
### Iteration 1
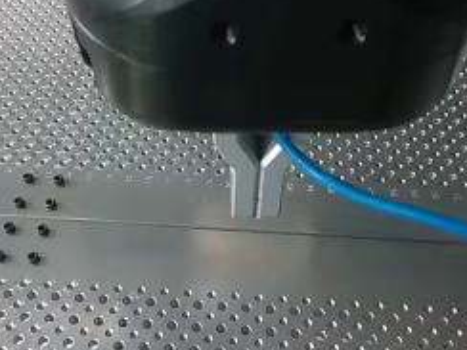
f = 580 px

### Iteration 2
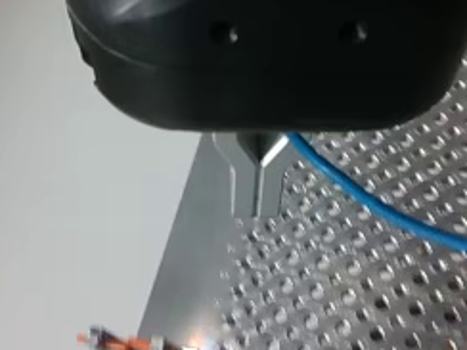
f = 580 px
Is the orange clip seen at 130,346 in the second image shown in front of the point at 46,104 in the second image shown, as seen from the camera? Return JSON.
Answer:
{"answer": true}
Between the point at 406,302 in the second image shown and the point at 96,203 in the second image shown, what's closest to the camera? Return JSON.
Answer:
{"answer": "point at 406,302 in the second image shown"}
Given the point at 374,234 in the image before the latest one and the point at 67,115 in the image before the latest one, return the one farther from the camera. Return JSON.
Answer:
{"answer": "point at 67,115 in the image before the latest one"}
